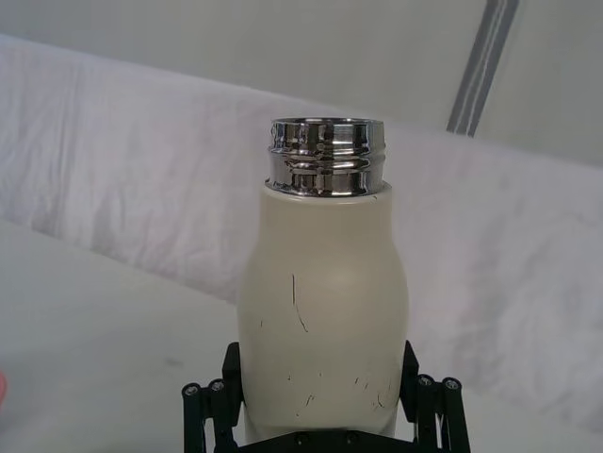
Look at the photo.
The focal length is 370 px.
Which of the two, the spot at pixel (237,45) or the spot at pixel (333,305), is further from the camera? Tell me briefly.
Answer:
Probably the spot at pixel (237,45).
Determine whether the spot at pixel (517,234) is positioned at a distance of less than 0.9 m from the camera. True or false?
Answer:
true
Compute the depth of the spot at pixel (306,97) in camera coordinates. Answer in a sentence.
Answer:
It's 0.773 m away.
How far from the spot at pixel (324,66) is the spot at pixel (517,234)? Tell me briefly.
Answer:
Approximately 0.493 m.
